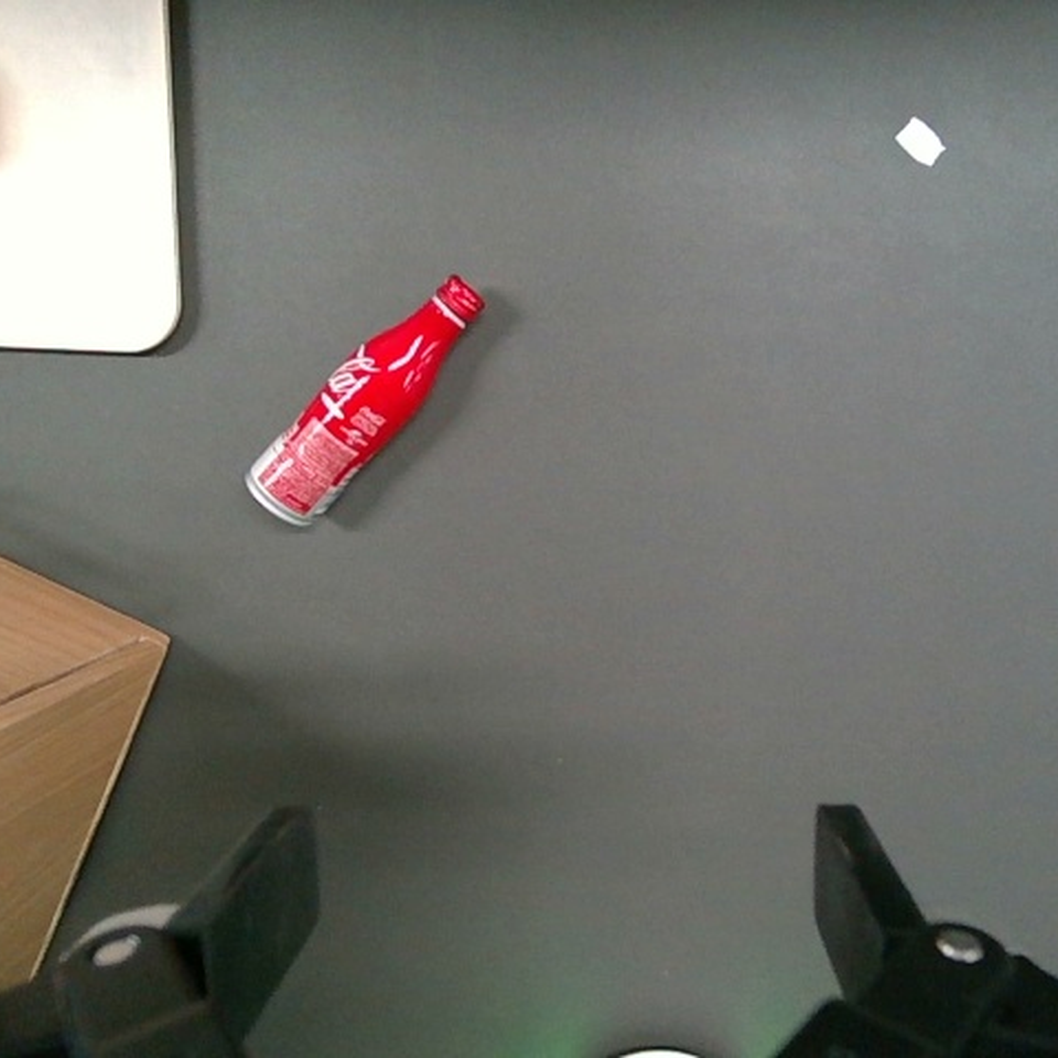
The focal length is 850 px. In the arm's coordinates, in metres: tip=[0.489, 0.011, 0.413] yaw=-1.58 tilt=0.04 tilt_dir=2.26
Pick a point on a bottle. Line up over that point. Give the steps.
Bottle: at (371, 395)
Where the gripper would land: (616, 514)
Offset right in the image: about -0.142 m
Offset up in the image: about 0.082 m
Image right, in the arm's axes = (cos(yaw), sin(yaw)) = (cos(-1.58), sin(-1.58)) = (-0.009, -1.000)
Image up, in the arm's axes = (-sin(yaw), cos(yaw)) = (1.000, -0.009)
Move = offset right * image right + offset up * image up = -0.142 * (-0.009, -1.000) + 0.082 * (1.000, -0.009) = (0.083, 0.141) m
New position = tip + move = (0.489, 0.011) + (0.083, 0.141) = (0.572, 0.152) m
Length of the move = sqrt(0.083^2 + 0.141^2) = 0.164 m
Already lined up (within 0.02 m)? 0.164 >= 0.02, so no
